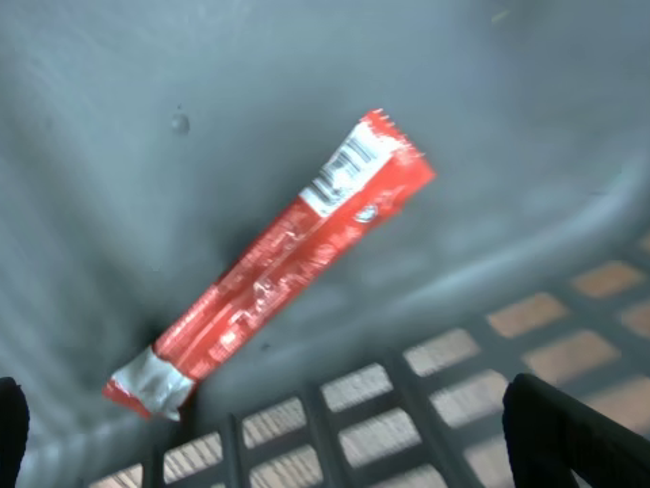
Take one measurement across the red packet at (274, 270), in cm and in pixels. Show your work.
Real size ≈ 15.2 cm
Endpoints: (135, 410), (407, 138)
Size in pixels = sqrt((407 - 135)^2 + (410 - 138)^2) = 385 px
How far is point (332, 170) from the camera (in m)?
0.159
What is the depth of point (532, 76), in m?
0.159
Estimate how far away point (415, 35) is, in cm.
14.8
